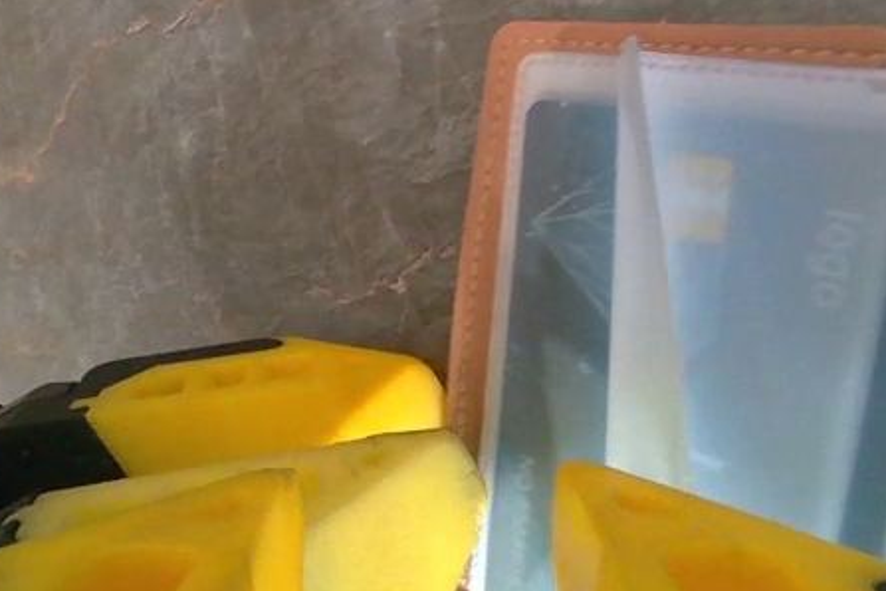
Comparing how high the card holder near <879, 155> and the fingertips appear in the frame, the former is higher.
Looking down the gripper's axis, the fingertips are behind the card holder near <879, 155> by 0.9 cm.
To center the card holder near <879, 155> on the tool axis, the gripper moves 4.9 cm right and 4.1 cm up.
